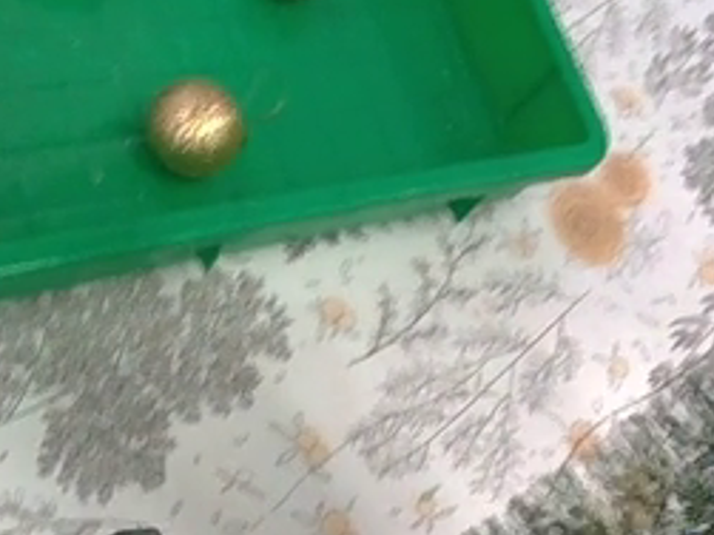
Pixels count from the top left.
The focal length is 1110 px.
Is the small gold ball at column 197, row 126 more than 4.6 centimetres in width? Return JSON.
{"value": false}
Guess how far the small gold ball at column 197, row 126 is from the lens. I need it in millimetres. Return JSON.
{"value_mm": 435}
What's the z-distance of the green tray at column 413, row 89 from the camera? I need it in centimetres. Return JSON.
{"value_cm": 53.3}
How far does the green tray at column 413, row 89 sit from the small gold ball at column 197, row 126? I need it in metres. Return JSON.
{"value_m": 0.132}
